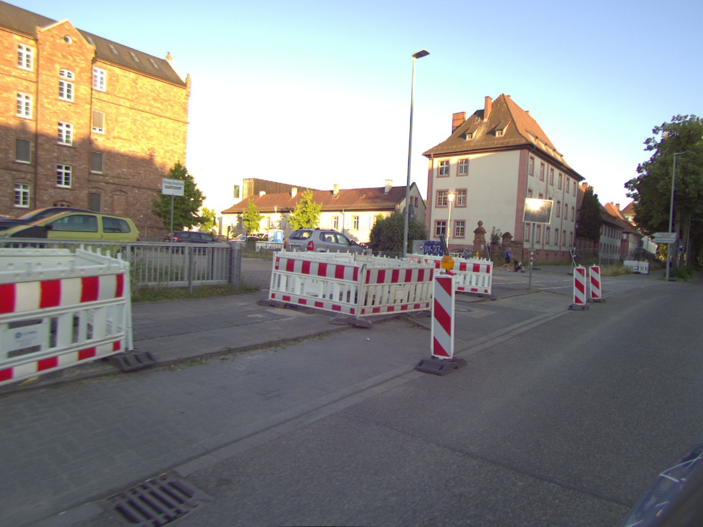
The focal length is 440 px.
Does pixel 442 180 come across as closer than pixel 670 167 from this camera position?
No

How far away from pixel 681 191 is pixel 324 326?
38.9 m

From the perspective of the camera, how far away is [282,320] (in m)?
7.63

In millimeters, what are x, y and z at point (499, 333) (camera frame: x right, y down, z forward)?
(2717, 1243, 8280)

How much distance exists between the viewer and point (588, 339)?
8141mm

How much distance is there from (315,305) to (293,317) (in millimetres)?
681

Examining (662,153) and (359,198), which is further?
(359,198)

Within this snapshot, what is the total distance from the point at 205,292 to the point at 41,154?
3760 centimetres

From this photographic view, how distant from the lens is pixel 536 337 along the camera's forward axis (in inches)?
322

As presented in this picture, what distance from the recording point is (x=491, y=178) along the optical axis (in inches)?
1821

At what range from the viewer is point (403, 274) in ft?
28.0

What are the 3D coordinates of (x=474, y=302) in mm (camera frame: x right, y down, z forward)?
(3270, 1009, 11949)

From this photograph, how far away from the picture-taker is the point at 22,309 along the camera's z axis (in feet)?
12.0

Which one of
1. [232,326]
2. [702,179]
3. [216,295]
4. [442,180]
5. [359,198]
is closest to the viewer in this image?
[232,326]

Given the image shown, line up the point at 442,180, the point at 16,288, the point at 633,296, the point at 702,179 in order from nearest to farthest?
the point at 16,288 < the point at 633,296 < the point at 702,179 < the point at 442,180

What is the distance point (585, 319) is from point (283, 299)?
23.5 ft

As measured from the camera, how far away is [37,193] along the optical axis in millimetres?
36789

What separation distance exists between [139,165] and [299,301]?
42.5m

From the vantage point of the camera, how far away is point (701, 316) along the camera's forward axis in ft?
39.1

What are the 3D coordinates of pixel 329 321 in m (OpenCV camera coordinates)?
(-0.41, 1.02, 7.91)

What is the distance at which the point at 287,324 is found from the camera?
737cm

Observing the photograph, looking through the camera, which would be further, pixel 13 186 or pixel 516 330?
pixel 13 186

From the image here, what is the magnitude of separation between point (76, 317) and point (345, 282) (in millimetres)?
4468
